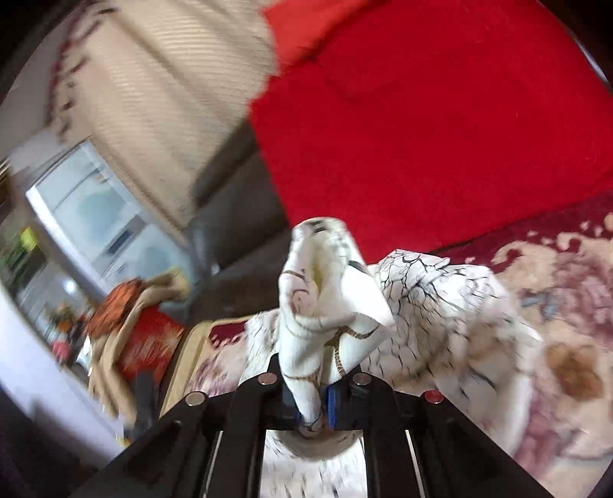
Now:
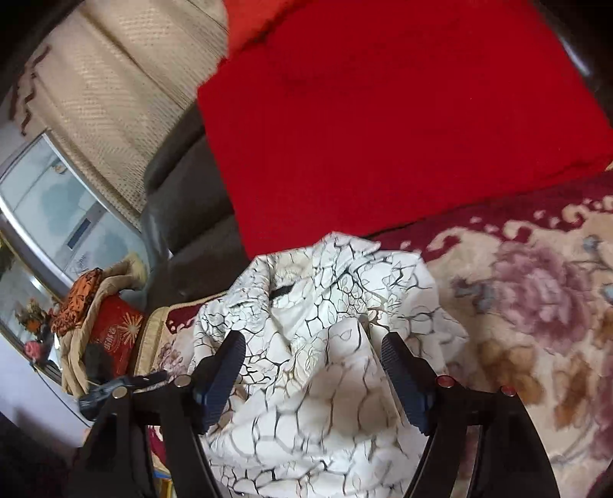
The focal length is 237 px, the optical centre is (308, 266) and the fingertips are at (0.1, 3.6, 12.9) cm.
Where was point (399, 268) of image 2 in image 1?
[473, 279]
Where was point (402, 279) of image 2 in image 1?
[477, 289]
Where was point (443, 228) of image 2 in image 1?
[504, 242]
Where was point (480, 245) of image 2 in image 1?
[540, 256]
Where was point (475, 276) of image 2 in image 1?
[539, 285]
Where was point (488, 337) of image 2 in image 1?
[556, 340]
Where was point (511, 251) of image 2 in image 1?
[566, 260]
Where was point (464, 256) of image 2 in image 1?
[527, 268]
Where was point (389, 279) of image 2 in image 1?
[465, 290]
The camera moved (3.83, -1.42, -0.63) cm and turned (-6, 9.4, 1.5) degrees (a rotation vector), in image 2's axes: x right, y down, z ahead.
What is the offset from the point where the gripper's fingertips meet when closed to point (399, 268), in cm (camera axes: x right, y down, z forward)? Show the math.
Match in image 1: (473, 279)
Lens distortion: too large to triangulate
Estimated depth ~ 20.6 cm
Right of the camera ~ 8.3 cm
Down from the camera ~ 0.1 cm
Offset = (right, down, depth) - fingertips = (8.3, 0.1, 20.6) - (0.1, 3.6, 12.9) = (8.2, -3.5, 7.7) cm
Between the fingers? no
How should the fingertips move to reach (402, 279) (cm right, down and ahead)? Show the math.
Match in image 1: (477, 289)
Lens distortion: too large to triangulate
Estimated depth ~ 19.9 cm
Right of the camera ~ 8.3 cm
Down from the camera ~ 1.1 cm
Offset = (right, down, depth) - fingertips = (8.3, 1.1, 19.9) - (0.1, 3.6, 12.9) = (8.2, -2.5, 7.0) cm
Between the fingers? no
